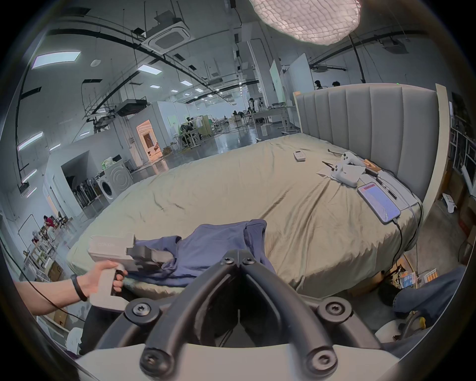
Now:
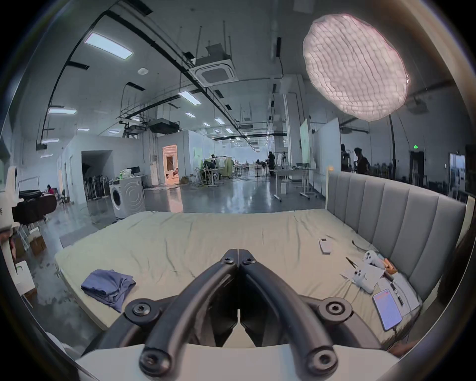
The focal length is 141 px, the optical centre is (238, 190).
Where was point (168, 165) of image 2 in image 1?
[147, 142]
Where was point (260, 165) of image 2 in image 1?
[239, 116]
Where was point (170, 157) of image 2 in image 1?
[147, 134]
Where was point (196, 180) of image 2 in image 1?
[178, 147]
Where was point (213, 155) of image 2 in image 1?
[189, 118]
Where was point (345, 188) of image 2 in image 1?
[312, 106]
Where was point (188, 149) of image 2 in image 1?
[162, 120]
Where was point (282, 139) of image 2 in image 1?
[256, 86]
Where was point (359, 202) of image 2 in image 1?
[327, 114]
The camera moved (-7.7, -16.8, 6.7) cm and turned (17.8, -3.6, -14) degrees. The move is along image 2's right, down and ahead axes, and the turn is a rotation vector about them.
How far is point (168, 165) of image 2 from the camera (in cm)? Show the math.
In image 1: (147, 142)
Lens distortion: too large to triangulate
Estimated depth ≈ 784.2 cm
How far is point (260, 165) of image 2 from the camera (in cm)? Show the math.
In image 1: (239, 116)
Lens distortion: too large to triangulate
Estimated depth ≈ 779.0 cm
